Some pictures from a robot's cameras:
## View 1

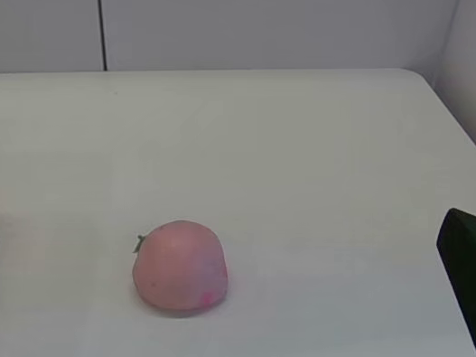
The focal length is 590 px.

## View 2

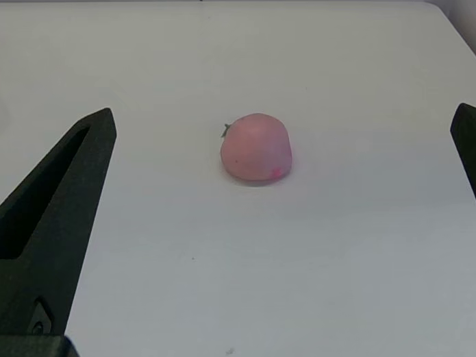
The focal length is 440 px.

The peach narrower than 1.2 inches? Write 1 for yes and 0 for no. 0
